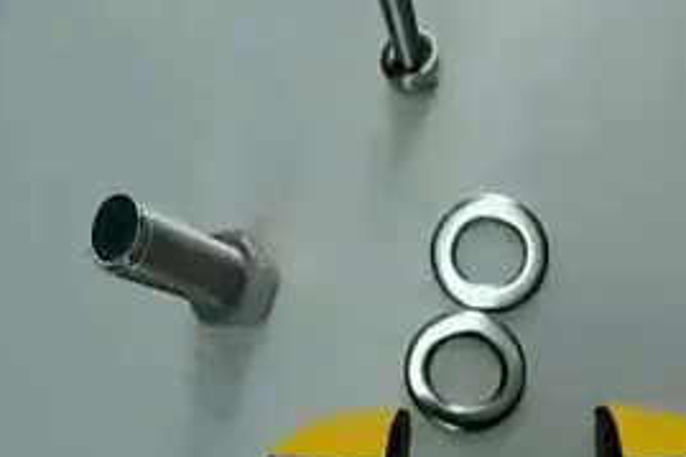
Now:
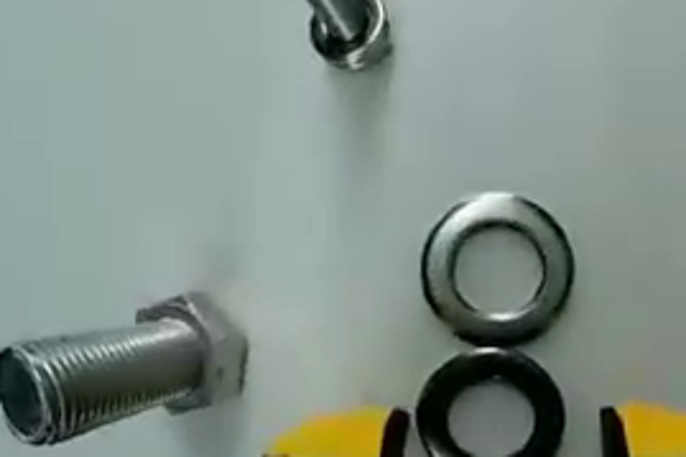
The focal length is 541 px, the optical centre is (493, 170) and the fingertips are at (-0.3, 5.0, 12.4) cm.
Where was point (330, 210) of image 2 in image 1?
[368, 190]
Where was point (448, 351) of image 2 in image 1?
[439, 310]
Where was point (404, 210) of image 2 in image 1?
[426, 202]
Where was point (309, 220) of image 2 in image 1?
[350, 195]
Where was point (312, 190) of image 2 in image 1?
[357, 173]
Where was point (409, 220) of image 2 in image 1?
[428, 208]
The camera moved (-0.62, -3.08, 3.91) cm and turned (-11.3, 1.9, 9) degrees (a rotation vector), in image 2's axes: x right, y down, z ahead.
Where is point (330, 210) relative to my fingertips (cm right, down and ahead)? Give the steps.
Same point in image 1: (368, 190)
Lens distortion: small
With the camera's turn undone = (368, 190) rotated by (11.3, -1.9, -9) degrees = (344, 104)
Disparity in y = 104 - 210 = -106 px
Pixels from centre = 104 - 170 = -66 px
Depth = (focal length · move down - pixels from centre · move ahead) / disparity = (541 · (-3.08) - (-66) · 3.91) / (-106) = (-1666.28 - (-258.06)) / (-106) = -1408.22 / (-106) = 13.3 cm
Right of the camera ≈ -4.2 cm
Down from the camera ≈ 1.0 cm
Offset = (right, down, depth) - fingertips = (-4.2, 1.0, 13.3) - (-0.3, 5.0, 12.4) = (-3.9, -4.0, 0.9) cm
Would closing now pinch that exact spot? no
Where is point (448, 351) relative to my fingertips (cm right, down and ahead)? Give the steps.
Same point in image 1: (439, 310)
Lens distortion: small
With the camera's turn undone = (439, 310) rotated by (11.3, -1.9, -9) degrees = (437, 209)
Disparity in y = 209 - 351 = -142 px
Pixels from centre = 209 - 170 = 39 px
Depth = (focal length · move down - pixels from centre · move ahead) / disparity = (541 · (-3.08) - 39 · 3.91) / (-142) = (-1666.28 - 152.49) / (-142) = -1818.77 / (-142) = 12.8 cm
Right of the camera ≈ -1.1 cm
Down from the camera ≈ 4.5 cm
Offset = (right, down, depth) - fingertips = (-1.1, 4.5, 12.8) - (-0.3, 5.0, 12.4) = (-0.8, -0.5, 0.4) cm
Would closing now pinch that exact spot? yes
